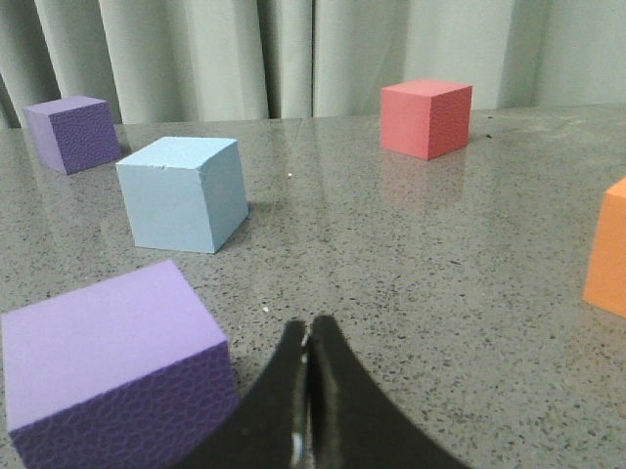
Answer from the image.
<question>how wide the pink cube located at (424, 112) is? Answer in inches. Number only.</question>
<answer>3.2</answer>
